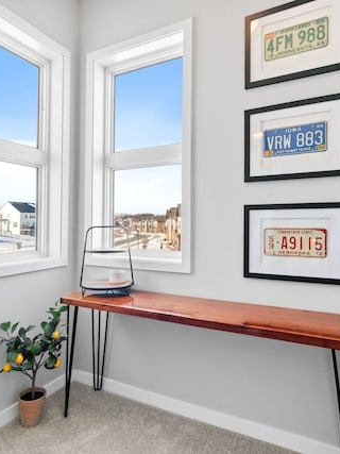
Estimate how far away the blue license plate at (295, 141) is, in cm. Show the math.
Opposite edges: (263, 143), (327, 136)
Actual size ≈ 31.4 cm
Size in the image = √((327 − 263)² + (143 − 136)²) = 64 px
Focal length ≈ 320 px
Depth = focal length × actual size / size in the image = 320 × 31.4 / 64 = 157.0 cm
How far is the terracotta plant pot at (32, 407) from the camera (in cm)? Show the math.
Opposite edges: (31, 387), (31, 427)
Actual size ≈ 21.4 cm
Size in the image = 427 − 387 = 40 px
Depth = focal length × actual size / size in the image = 320 × 21.4 / 40 = 171.2 cm
